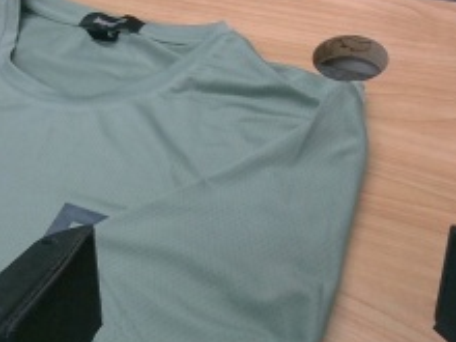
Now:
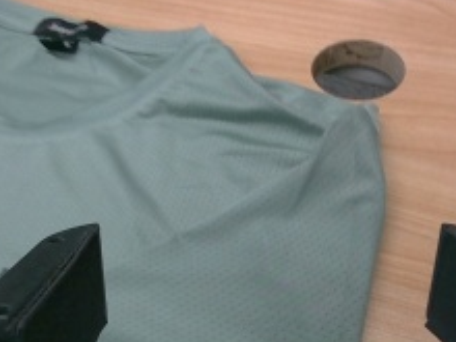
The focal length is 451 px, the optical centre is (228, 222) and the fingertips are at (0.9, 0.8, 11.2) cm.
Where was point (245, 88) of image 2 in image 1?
[259, 70]
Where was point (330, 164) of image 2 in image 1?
[324, 126]
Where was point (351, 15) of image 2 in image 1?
[346, 16]
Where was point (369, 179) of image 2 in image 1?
[355, 136]
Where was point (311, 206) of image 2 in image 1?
[310, 157]
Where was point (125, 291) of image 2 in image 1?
[164, 217]
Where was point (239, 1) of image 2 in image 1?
[253, 2]
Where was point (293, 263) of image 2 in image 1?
[294, 198]
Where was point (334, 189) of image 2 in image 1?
[327, 145]
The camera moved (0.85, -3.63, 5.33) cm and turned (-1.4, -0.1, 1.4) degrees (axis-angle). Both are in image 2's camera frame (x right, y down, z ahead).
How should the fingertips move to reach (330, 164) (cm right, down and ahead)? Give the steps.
In image 1: (324, 126)
Lens distortion: small
Without the rotation = (324, 126) rotated by (1.4, 0.1, -1.4) degrees = (323, 112)
Shift in y = 112 - 164 = -52 px
Pixels from centre = 112 - 222 = -110 px
Depth = (focal length × move down - pixels from centre × move ahead) / shift = (451 × (-3.63) - (-110) × 5.33) / (-52) = (-1637.13 - (-586.3)) / (-52) = -1050.83 / (-52) = 20.2 cm
Right of the camera = (x - centre x) × depth / focal length = (330 - 228) × 20.2 / 451 = 4.6 cm
Down from the camera = (y - centre y) × depth / focal length = (164 - 222) × 20.2 / 451 = -2.6 cm
Offset = (right, down, depth) - fingertips = (4.6, -2.6, 20.2) - (0.9, 0.8, 11.2) = (3.7, -3.4, 9.0) cm
Between the fingers? no
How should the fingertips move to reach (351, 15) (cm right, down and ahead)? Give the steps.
In image 1: (346, 16)
Lens distortion: small, but the shift is too small to rely on once the turn is undone
Depth by eye ≈ 26.9 cm
Right of the camera ≈ 7.4 cm
Down from the camera ≈ -12.5 cm
Offset = (right, down, depth) - fingertips = (7.4, -12.5, 26.9) - (0.9, 0.8, 11.2) = (6.5, -13.3, 15.7) cm
Between the fingers? no
